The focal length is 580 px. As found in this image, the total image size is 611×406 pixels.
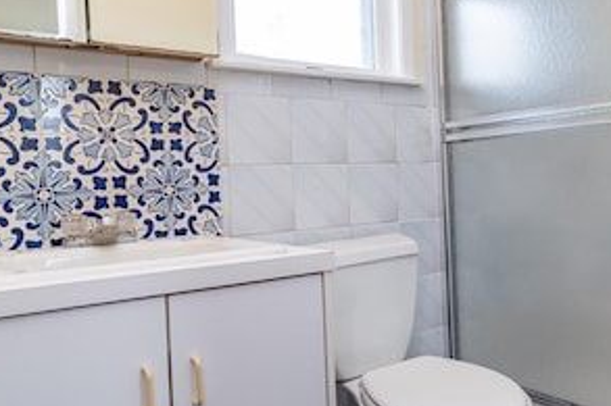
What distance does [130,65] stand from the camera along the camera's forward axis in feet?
5.25

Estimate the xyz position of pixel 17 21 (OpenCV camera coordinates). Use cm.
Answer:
(-66, -42, 143)

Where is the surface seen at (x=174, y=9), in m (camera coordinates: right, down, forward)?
(-0.34, -0.53, 1.62)

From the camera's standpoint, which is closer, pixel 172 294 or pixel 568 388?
pixel 172 294

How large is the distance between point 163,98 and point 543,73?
1.16 meters

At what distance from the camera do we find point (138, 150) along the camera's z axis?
5.27 feet

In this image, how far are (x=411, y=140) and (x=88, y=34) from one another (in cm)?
112

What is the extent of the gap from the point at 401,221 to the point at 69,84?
3.75 ft

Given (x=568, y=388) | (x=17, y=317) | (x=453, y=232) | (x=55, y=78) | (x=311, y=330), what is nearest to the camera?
(x=17, y=317)

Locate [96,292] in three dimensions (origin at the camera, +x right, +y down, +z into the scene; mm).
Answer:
(-337, 148, 1006)

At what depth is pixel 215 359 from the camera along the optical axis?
3.66ft

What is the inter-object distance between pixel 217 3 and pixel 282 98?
1.09ft

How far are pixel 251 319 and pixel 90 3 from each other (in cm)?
91

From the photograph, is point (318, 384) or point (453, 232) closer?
point (318, 384)

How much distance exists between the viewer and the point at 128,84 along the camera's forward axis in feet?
5.24

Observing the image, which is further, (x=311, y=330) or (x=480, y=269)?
(x=480, y=269)

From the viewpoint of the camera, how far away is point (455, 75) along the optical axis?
2.11 m

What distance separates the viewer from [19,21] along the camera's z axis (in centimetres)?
144

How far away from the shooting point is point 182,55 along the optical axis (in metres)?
1.63

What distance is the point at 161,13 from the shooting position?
160cm

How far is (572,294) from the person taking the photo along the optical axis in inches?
68.9

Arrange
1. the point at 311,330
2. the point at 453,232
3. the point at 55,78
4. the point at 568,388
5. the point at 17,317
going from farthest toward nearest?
the point at 453,232, the point at 568,388, the point at 55,78, the point at 311,330, the point at 17,317

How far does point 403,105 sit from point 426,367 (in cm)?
96
